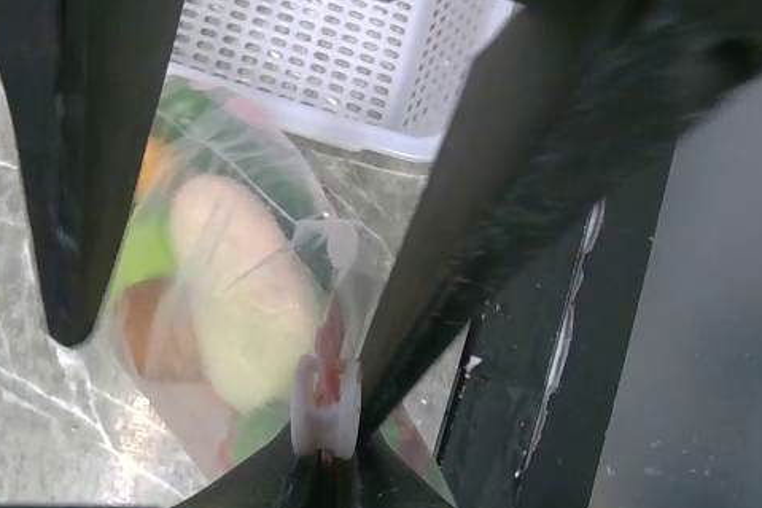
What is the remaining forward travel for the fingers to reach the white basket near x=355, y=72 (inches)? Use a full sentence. The fingertips would draw level with the white basket near x=355, y=72 after a forward move of 13.9 in.
